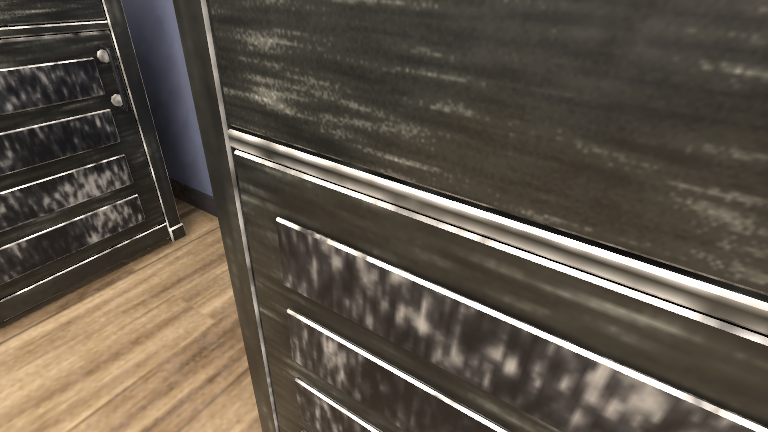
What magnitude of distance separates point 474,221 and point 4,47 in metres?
1.087

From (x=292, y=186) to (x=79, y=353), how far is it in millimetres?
928

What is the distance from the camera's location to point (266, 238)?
0.436 meters

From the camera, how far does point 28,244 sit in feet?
3.219

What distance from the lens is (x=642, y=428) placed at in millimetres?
273

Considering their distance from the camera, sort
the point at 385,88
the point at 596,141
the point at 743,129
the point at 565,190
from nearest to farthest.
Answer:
the point at 743,129
the point at 596,141
the point at 565,190
the point at 385,88

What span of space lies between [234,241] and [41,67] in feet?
2.668

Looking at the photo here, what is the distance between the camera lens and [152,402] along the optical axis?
85.2cm

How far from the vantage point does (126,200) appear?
115.2cm

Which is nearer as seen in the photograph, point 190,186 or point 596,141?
point 596,141

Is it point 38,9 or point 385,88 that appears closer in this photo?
point 385,88

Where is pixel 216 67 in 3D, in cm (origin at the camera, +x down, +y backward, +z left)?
(-13.4, -36.1, 15.1)

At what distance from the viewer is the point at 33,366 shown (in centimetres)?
91.3

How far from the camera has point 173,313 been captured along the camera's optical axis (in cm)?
106.7

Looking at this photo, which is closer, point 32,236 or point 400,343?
point 400,343

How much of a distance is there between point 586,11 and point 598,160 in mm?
77

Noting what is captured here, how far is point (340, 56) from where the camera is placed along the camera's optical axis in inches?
11.18

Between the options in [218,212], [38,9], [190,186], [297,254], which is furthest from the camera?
[190,186]

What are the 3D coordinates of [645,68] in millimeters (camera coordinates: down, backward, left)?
(-71, -193, -127)

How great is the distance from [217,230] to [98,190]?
0.393m

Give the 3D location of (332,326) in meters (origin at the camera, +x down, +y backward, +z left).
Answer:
(0.122, -0.440, 0.057)

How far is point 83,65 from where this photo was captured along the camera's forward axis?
3.152ft

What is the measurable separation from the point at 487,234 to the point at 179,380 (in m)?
0.892
